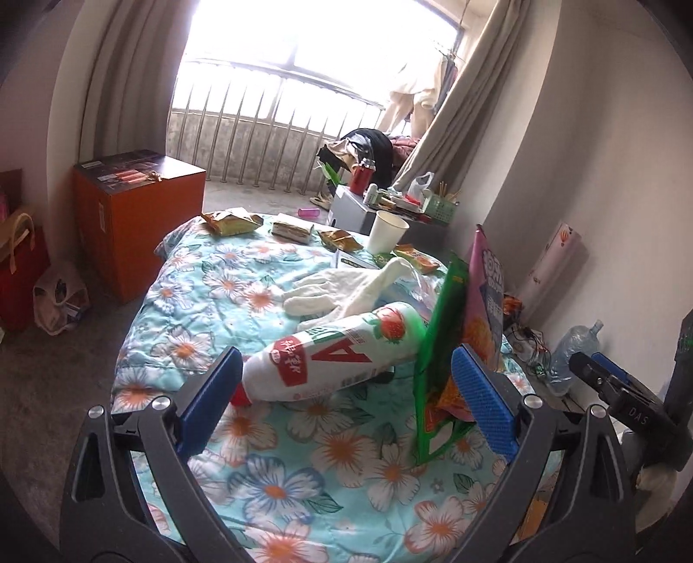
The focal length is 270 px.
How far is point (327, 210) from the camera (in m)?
2.156
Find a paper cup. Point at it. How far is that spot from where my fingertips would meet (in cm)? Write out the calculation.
Where the fingertips would meet: at (347, 344), depth ≈ 13.1 cm
Paper cup: at (386, 231), depth ≈ 52.5 cm
Ahead = object depth − fingertip depth = 52.5 − 13.1 = 39.4 cm
Right of the fingertips ≈ 7.6 cm
Down from the fingertips ≈ -12.2 cm
Total distance = √(ahead² + right² + down²) = √(39.4² + 7.6² + (-12.2)²) = 41.9 cm
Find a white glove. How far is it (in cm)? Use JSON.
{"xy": [341, 290], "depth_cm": 35.3}
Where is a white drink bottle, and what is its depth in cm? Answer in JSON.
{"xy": [333, 360], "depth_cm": 22.2}
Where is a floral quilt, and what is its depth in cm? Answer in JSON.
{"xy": [269, 481], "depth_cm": 16.4}
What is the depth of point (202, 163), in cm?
187.9
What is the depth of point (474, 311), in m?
0.246
